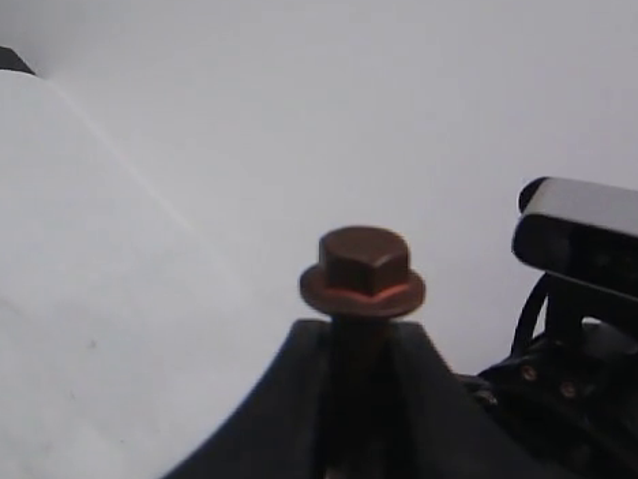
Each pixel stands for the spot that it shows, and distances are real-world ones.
Euclidean distance the point at 571,348 to the point at 331,143: 51.9 cm
Euclidean distance the point at 308,355 to the point at 314,4: 63.3 cm
Euclidean distance the point at 2,253 to the point at 485,141: 44.5 cm
the point at 485,141/the point at 571,348 farther from lens: the point at 485,141
